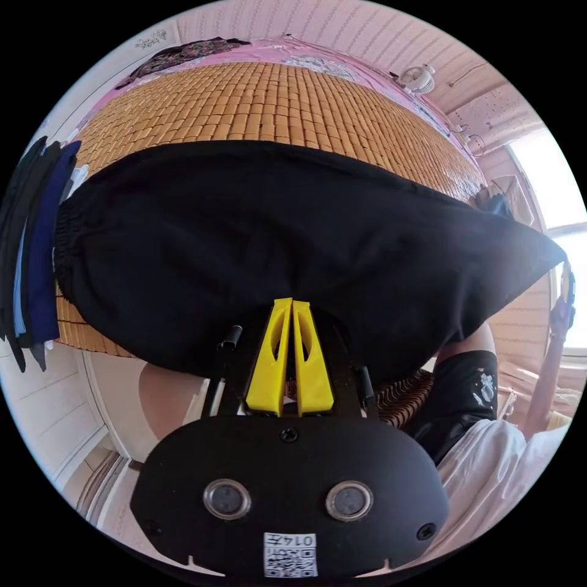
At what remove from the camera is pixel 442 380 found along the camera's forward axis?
286 mm

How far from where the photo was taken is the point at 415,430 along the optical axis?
22.1cm

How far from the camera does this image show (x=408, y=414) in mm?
272

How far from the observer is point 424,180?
29.9cm
